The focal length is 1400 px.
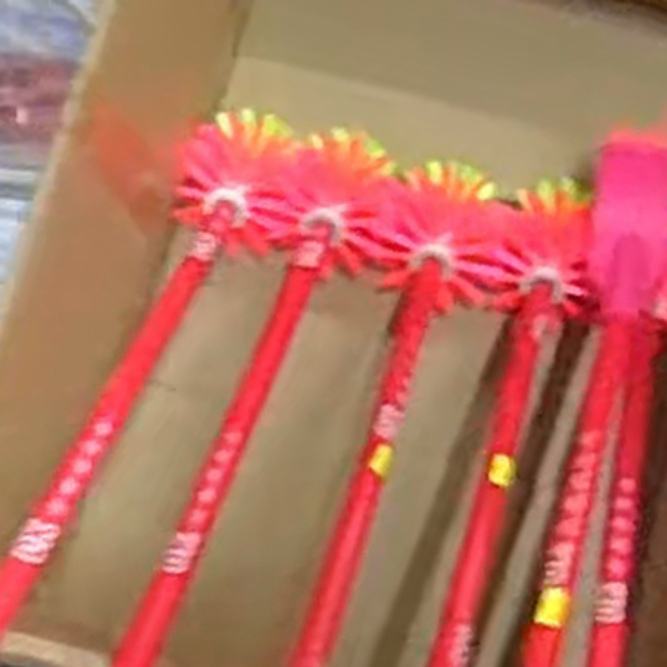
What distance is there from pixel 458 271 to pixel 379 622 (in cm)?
24.6

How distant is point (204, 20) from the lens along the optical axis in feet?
3.25

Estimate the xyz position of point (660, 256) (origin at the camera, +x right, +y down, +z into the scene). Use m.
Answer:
(0.208, -0.049, 0.879)

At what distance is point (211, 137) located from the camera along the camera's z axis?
3.194ft

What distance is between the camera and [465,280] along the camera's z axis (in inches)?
37.73

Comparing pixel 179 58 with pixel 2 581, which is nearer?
pixel 2 581

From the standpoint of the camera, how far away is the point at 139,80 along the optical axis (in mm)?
862

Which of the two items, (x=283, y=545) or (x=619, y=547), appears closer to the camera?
(x=619, y=547)

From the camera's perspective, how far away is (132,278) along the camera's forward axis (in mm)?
888

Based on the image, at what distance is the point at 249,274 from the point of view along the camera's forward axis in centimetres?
105.5

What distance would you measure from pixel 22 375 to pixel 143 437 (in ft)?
0.97

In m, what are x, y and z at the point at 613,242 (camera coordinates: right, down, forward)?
(0.179, -0.058, 0.884)

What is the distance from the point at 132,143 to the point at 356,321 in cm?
22.2

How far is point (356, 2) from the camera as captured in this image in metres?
1.06

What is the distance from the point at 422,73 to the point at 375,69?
3.7cm

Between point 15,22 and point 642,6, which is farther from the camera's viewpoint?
point 15,22

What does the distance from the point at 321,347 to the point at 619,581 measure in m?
0.36

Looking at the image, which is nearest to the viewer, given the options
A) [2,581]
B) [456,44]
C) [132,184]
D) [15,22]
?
[2,581]

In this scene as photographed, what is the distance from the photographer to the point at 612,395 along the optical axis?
81.6 cm

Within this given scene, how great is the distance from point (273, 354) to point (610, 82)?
13.49 inches

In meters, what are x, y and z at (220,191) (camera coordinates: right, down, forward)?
(-0.076, -0.097, 0.957)

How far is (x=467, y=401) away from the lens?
98.2 cm

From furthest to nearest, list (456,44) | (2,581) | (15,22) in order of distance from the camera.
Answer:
1. (15,22)
2. (456,44)
3. (2,581)
